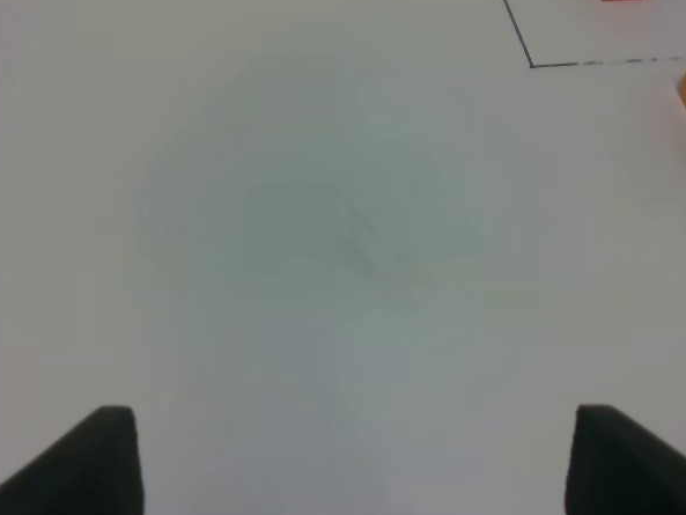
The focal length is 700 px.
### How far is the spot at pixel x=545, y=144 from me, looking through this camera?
395 millimetres

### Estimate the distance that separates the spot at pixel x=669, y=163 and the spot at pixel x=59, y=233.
324 millimetres

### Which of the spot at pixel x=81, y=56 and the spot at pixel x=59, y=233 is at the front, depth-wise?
the spot at pixel x=59, y=233

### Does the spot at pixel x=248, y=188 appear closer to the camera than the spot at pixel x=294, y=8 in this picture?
yes

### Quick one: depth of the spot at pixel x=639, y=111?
413 millimetres

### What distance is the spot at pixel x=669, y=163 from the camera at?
391 millimetres

